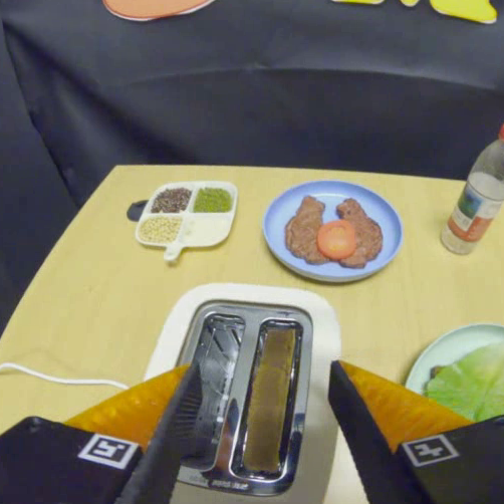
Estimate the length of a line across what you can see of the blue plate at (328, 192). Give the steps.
True size ≈ 20.8 cm
Opposite edges: (263, 231), (402, 231)
Size in the image = 402 - 263 = 139 px
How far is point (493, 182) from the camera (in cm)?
33.6
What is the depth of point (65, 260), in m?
0.442
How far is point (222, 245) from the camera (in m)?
0.469
